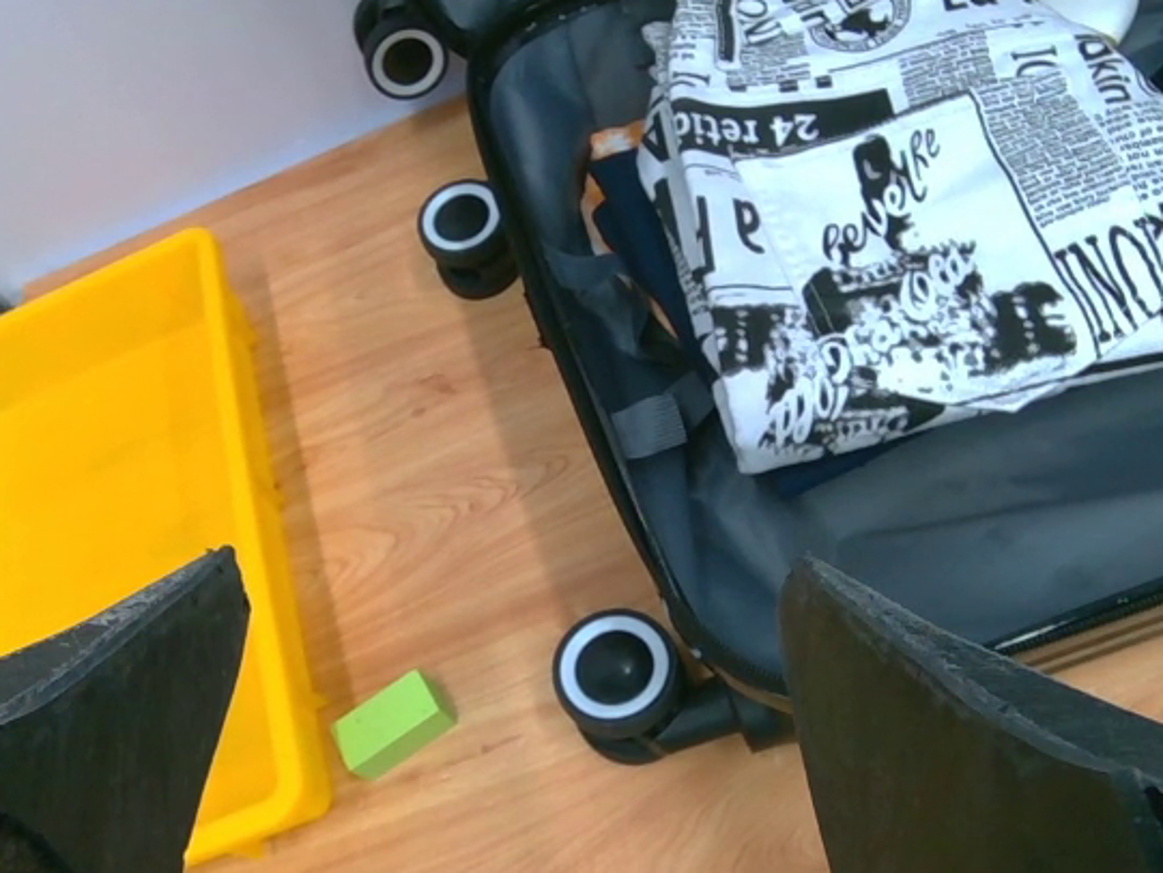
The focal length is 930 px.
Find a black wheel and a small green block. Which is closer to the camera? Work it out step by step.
Black wheel: at (613, 656), depth ≈ 38.0 cm
Small green block: at (405, 717), depth ≈ 42.2 cm
Comparison: 38.0 < 42.2
Answer: black wheel
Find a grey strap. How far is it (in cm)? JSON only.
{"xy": [665, 416], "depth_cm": 38.2}
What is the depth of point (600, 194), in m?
0.508
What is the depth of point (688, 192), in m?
0.411
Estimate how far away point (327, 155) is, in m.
0.664
